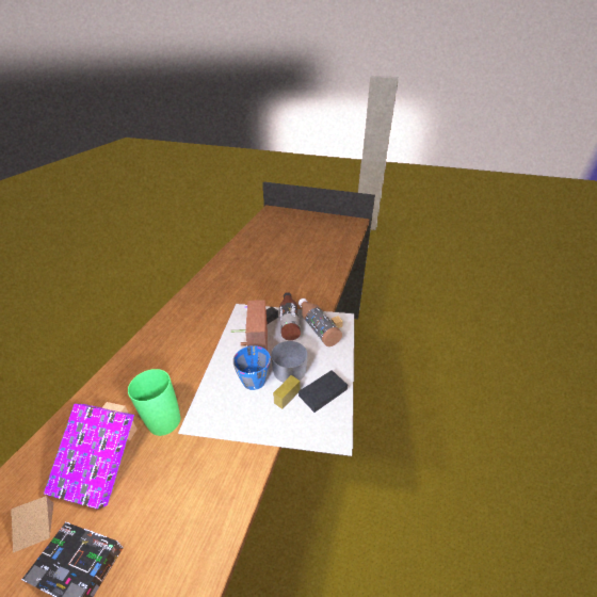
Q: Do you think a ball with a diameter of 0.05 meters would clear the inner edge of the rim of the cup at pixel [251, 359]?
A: Yes.
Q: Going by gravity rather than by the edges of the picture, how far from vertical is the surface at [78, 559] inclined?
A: 75°.
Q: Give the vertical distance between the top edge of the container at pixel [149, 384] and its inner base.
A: 0.15 meters.
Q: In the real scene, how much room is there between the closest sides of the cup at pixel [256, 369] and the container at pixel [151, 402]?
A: 0.15 meters.
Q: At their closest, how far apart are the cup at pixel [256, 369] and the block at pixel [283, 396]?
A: 0.05 meters.
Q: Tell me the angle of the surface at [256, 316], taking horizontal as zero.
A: 0°.
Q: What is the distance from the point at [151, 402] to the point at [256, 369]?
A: 0.31 meters.
